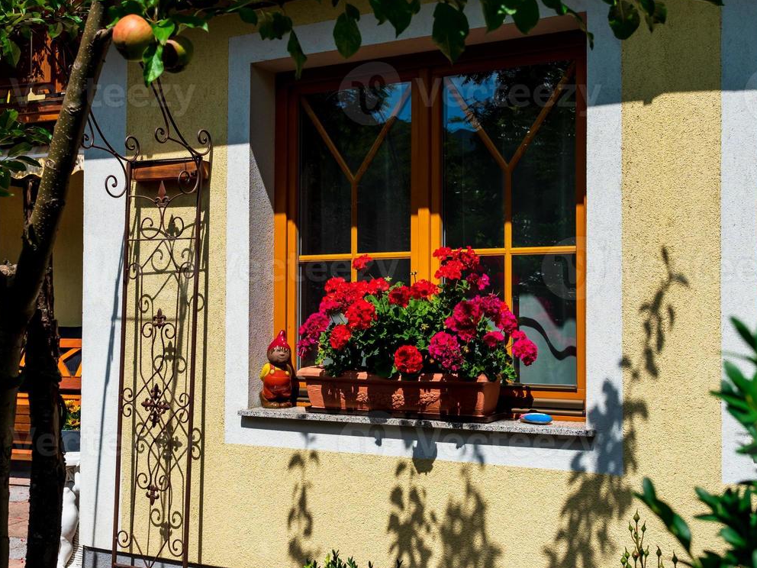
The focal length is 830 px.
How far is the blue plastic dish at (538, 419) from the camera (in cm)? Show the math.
Opposite edges: (521, 417), (552, 419)
Actual size ≈ 14.9 cm
Size in pixels = √((552 - 521)² + (419 - 417)²) = 31 px
Distance = focal length × actual size / size in pixels = 830 × 14.9 / 31 = 398.9 cm
